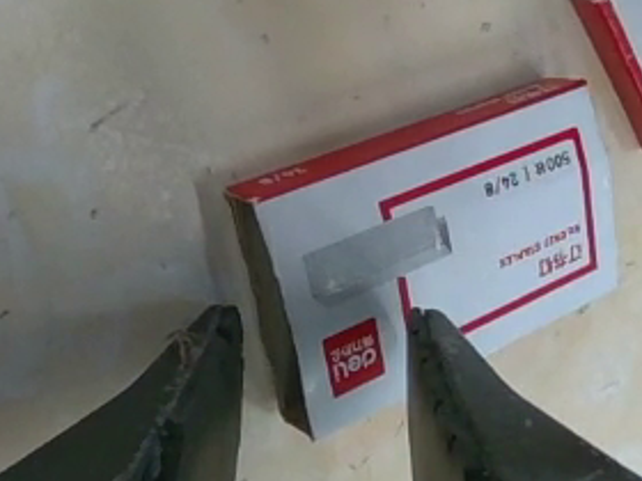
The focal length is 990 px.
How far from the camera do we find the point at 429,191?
156mm

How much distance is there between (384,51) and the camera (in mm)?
162

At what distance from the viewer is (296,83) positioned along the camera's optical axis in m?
0.154

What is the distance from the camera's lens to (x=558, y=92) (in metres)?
0.169

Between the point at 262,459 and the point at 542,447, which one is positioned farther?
the point at 262,459

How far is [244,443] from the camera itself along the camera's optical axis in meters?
0.159

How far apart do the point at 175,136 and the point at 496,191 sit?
0.054m

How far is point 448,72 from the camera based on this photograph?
16.9cm

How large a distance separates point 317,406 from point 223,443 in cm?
2.9

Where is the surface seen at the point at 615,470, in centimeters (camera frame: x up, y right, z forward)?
(-2.0, 2.6, 8.9)

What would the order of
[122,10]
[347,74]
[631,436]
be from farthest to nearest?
[631,436], [347,74], [122,10]

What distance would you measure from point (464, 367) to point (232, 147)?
5.3 centimetres

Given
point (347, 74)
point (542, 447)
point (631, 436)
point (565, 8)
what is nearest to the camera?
point (542, 447)

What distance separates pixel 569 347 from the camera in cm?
19.6

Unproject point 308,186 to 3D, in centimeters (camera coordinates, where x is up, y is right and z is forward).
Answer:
(0.8, -0.2, 14.5)

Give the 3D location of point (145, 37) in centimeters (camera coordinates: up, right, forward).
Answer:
(2.9, -2.5, 14.0)

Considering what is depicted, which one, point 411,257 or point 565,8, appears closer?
point 411,257

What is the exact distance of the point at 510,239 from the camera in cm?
16.6

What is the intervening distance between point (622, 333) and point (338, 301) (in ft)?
0.264

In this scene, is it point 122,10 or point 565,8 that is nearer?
point 122,10

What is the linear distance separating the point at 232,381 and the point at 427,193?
0.044 metres

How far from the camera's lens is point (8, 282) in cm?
13.5
